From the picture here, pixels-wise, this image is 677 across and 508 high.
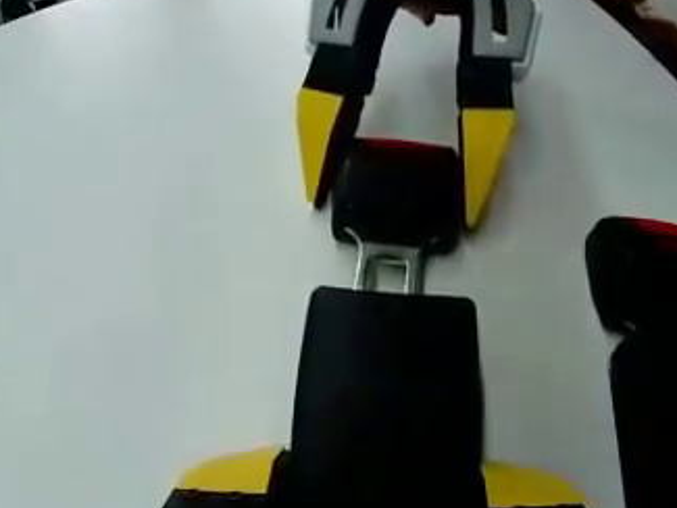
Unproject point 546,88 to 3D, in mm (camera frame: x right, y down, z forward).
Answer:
(142, -115, 263)

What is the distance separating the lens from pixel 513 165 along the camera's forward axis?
0.208 meters

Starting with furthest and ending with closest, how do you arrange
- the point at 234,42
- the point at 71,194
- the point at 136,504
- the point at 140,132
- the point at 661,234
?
the point at 234,42
the point at 140,132
the point at 71,194
the point at 661,234
the point at 136,504

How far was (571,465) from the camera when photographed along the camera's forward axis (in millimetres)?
115

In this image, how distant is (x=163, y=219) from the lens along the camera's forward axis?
7.49 inches

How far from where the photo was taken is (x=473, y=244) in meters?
0.175

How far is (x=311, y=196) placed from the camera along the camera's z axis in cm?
18.6

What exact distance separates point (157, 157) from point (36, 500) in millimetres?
177

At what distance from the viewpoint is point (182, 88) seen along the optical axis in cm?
27.0

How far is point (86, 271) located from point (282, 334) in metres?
0.097

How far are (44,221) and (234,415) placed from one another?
15.3 cm

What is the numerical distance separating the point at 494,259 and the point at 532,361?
0.153 ft

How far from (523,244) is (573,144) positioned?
93mm

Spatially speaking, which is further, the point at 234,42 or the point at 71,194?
the point at 234,42

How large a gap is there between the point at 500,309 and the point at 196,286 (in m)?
0.116

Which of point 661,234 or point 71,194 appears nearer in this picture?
point 661,234

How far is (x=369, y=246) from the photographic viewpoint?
0.548 feet

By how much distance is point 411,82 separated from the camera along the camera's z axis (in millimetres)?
263

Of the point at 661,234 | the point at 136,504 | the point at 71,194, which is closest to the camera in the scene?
the point at 136,504

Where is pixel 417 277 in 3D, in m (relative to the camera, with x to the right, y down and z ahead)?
(0.029, 0.009, 0.161)

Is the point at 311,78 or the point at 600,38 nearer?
the point at 311,78

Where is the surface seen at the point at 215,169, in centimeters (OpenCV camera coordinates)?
(-6.2, -4.2, 21.1)

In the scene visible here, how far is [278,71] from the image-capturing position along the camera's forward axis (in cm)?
27.6
